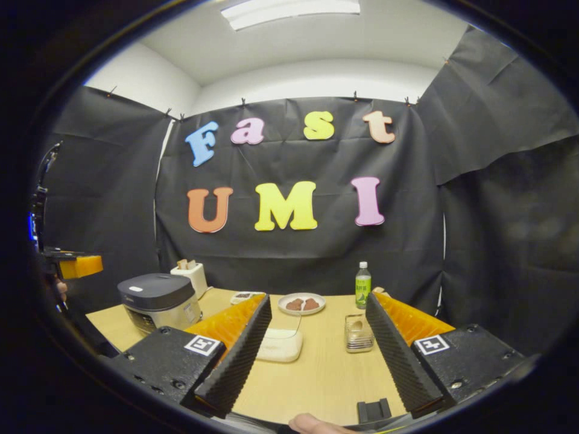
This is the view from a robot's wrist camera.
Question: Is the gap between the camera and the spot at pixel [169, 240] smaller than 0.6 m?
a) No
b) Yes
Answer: a

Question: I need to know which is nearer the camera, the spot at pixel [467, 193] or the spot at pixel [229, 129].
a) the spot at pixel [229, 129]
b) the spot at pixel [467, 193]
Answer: b

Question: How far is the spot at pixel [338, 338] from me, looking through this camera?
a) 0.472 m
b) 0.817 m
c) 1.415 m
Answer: a

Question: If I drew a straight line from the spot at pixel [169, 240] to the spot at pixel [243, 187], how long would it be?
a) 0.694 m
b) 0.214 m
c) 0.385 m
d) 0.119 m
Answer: a

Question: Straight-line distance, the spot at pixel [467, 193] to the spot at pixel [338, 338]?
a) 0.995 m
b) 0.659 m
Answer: a

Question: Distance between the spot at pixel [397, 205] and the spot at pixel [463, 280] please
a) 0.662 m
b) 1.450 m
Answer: a

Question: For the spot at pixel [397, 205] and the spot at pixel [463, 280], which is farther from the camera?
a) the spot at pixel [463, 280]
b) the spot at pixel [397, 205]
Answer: b

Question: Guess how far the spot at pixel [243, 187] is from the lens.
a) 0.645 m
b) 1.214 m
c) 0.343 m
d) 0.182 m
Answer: b

